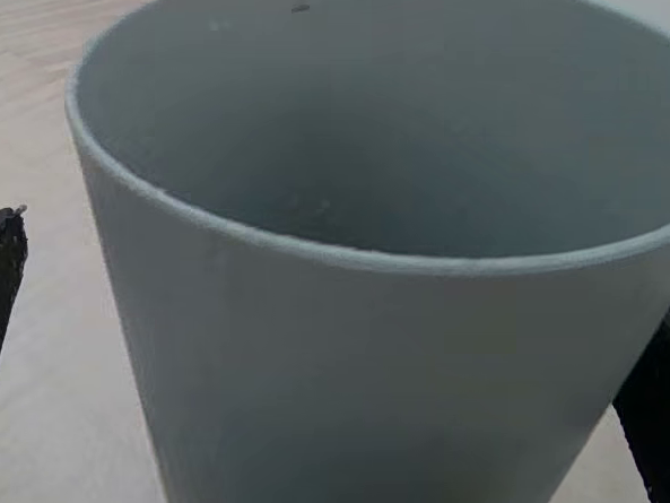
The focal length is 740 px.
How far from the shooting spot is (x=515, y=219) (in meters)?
0.118

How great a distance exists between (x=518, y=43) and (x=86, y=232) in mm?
173

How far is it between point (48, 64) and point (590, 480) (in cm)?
30.2

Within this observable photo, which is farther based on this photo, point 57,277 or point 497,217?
point 57,277

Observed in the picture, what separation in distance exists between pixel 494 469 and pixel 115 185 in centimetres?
5.0

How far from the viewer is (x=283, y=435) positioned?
0.074m

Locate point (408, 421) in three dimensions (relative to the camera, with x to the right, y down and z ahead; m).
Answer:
(0.007, 0.016, 0.071)

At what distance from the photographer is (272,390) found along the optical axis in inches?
2.75

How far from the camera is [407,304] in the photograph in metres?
0.059

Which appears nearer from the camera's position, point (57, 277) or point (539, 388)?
point (539, 388)

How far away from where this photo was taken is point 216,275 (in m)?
0.062

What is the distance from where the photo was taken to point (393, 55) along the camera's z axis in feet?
0.380

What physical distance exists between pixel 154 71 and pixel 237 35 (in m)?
0.015

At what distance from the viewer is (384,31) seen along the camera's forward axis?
0.375 feet

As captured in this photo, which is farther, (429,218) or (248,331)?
(429,218)

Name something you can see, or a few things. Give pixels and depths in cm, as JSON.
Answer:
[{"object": "cup", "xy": [407, 300], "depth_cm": 5.9}]

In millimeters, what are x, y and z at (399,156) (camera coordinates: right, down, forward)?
(10, -15, 124)

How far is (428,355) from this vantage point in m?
0.064
